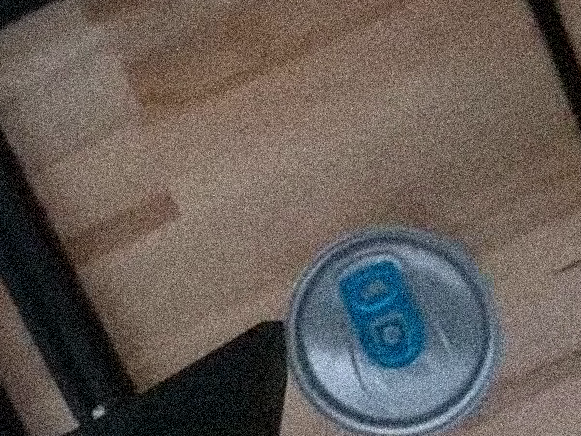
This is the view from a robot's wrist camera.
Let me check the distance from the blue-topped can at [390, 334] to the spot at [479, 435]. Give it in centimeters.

15.7 cm

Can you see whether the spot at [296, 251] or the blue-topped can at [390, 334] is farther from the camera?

the spot at [296, 251]

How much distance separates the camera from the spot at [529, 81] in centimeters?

26.3 cm

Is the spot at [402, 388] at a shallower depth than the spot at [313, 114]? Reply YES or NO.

YES

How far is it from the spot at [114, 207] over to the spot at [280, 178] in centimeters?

7.6 cm

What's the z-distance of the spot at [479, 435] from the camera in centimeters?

27.0 cm

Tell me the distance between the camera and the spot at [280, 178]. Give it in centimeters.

28.5 cm

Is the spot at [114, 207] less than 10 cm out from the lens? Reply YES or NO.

NO

